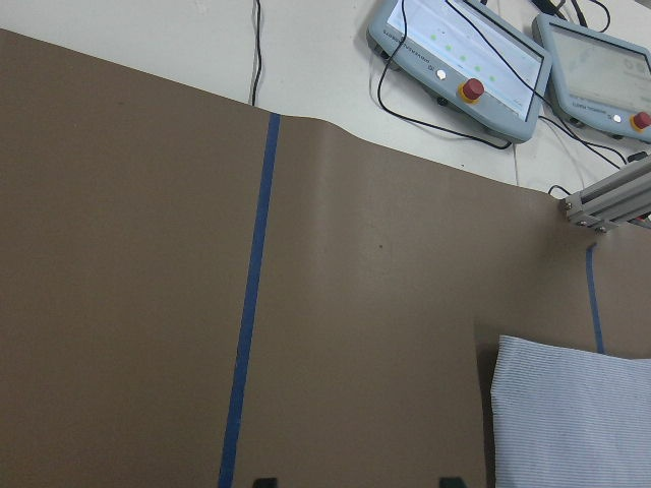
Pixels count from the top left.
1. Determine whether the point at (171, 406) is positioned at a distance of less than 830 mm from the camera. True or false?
True
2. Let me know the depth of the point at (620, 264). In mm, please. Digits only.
585
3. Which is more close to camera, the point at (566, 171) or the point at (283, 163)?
point at (283, 163)
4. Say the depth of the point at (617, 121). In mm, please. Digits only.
825
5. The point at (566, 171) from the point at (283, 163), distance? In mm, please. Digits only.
544
